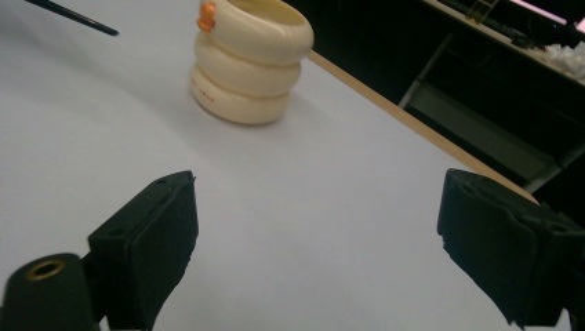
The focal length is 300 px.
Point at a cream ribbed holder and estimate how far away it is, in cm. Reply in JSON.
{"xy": [254, 36], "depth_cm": 23.3}
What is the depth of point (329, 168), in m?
0.29
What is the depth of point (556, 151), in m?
1.42
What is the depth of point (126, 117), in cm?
24.7
